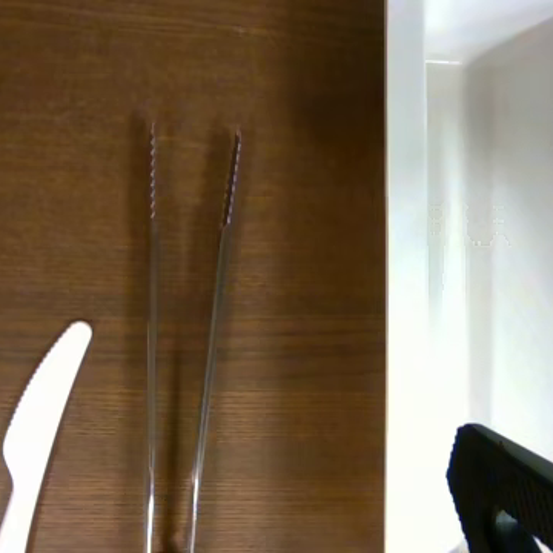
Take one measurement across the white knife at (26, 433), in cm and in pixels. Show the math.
Actual size ≈ 2.1 cm
Edges: (10, 428), (52, 441)
Apparent size = sqrt((52 - 10)^2 + (441 - 428)^2) = 44 px
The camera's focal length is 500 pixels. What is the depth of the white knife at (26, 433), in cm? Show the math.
Depth = focal length * actual size / apparent size = 500 * 2.1 / 44 = 23.9 cm
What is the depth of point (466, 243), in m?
0.258
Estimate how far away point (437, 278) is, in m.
0.256
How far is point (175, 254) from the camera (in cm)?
24.5
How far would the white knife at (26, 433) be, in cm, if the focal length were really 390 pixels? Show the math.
Depth = focal length * actual size / apparent size = 390 * 2.1 / 44 = 18.6 cm
